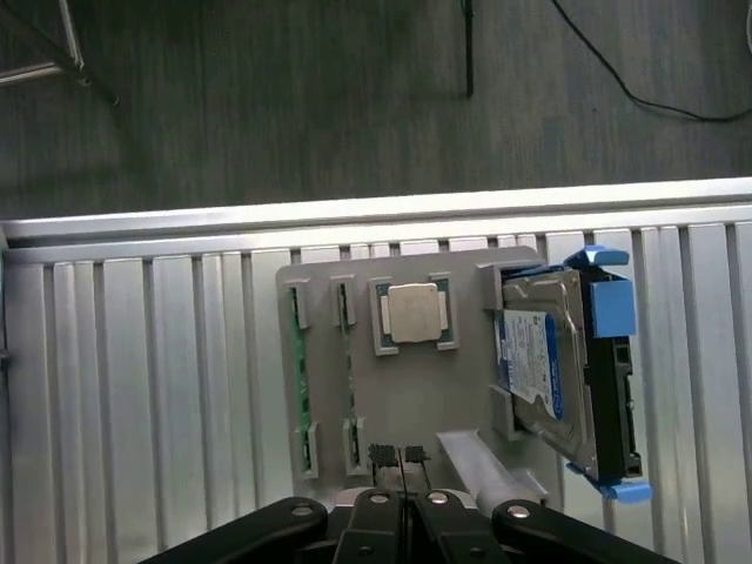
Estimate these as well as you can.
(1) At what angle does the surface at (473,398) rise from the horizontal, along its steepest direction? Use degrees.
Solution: 1
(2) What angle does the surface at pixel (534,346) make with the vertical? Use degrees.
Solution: 1
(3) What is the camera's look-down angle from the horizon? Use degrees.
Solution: 87
